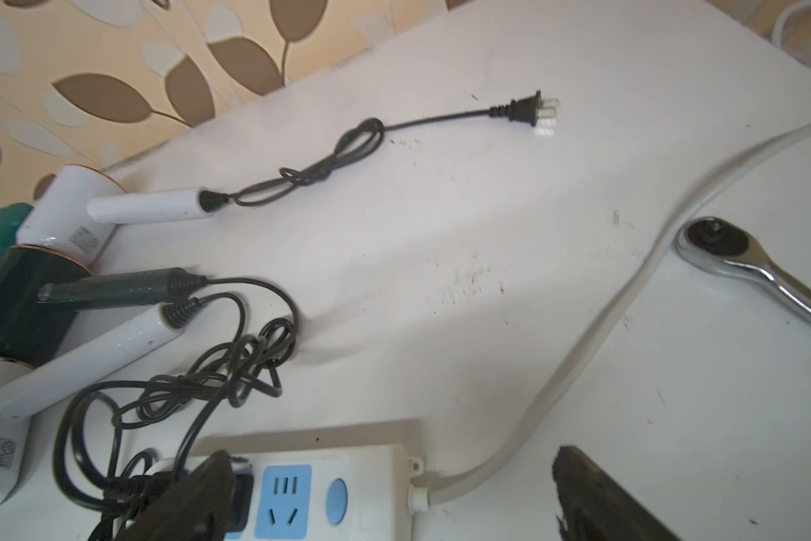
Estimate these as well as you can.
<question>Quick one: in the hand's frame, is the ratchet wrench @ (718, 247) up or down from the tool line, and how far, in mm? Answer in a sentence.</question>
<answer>The up/down offset of the ratchet wrench @ (718, 247) from the tool axis, in the end effector's frame, is 20 millimetres up.</answer>
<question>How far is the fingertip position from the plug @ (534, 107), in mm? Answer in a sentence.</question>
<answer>From the end effector fingertips to the plug @ (534, 107) it is 317 millimetres.</answer>
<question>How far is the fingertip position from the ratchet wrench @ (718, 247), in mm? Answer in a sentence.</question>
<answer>From the end effector fingertips to the ratchet wrench @ (718, 247) it is 231 millimetres.</answer>
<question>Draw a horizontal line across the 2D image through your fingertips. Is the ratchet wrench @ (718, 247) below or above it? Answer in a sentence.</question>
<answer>The ratchet wrench @ (718, 247) appears above the fingertips in the 2D image.</answer>
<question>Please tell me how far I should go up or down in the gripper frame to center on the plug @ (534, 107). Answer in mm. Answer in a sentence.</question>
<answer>The up/down move of the end effector in its own frame that lines it up with the plug @ (534, 107) is 90 millimetres up.</answer>
